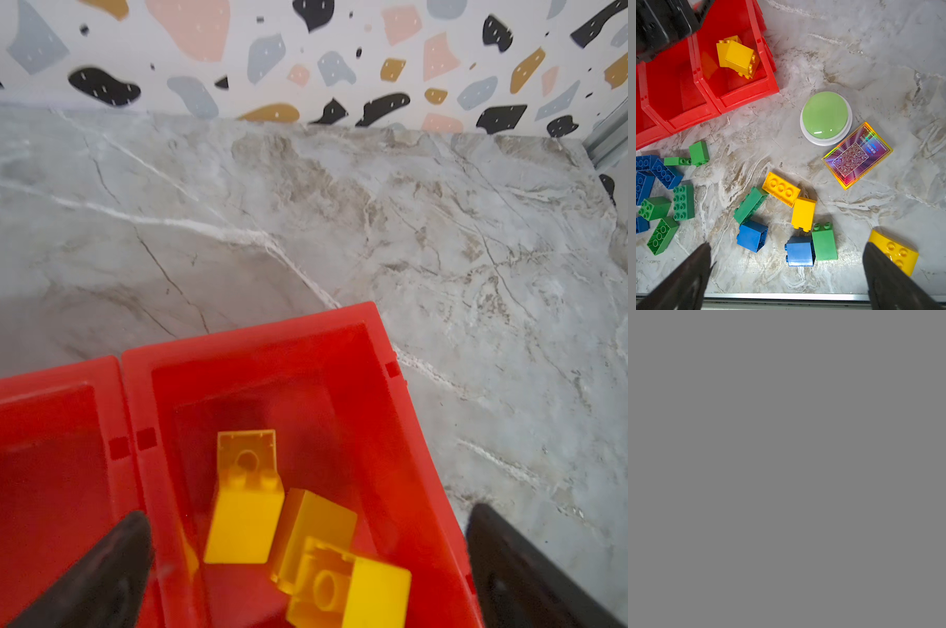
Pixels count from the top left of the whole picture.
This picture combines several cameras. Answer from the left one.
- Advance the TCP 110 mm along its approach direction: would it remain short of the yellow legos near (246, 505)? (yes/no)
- no
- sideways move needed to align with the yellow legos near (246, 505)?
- left: 2.7 cm
